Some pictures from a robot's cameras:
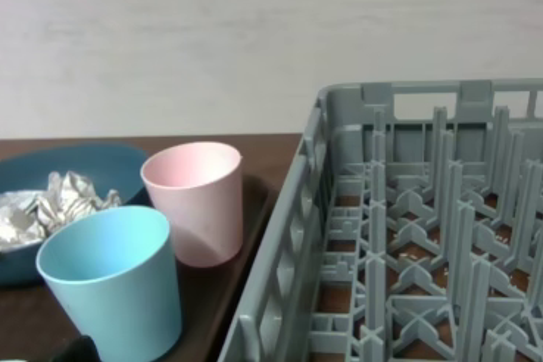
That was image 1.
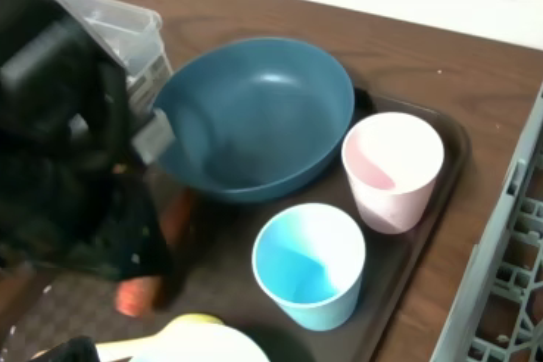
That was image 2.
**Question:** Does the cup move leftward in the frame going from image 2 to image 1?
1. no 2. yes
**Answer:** 2

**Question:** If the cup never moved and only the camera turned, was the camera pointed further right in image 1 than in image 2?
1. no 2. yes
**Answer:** 2

